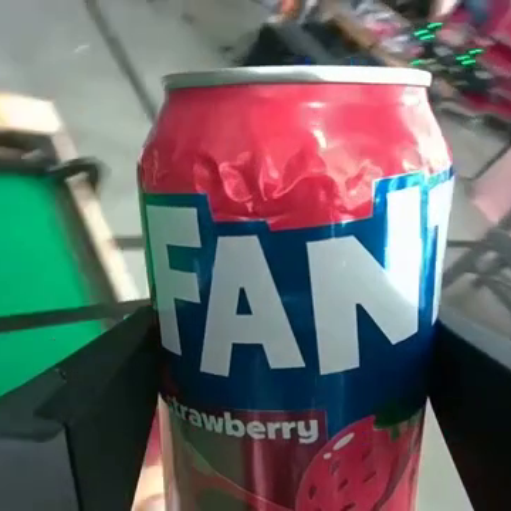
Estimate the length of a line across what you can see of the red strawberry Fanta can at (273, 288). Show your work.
Actual size ≈ 5.7 cm
Edge pixels: (151, 288), (440, 288)
Apparent size = 440 − 151 = 289 px
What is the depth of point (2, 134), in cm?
61.9
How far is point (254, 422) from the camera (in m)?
0.084
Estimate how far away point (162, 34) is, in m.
3.572
